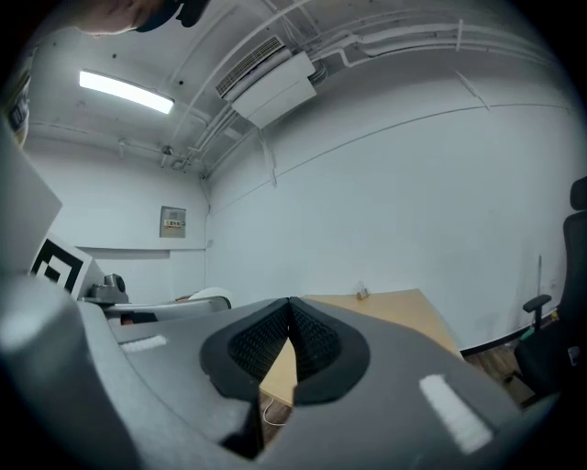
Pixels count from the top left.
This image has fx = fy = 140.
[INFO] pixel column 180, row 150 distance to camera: 1.67 meters
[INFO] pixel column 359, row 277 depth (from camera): 0.99 meters
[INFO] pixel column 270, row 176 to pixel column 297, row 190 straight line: 0.43 meters
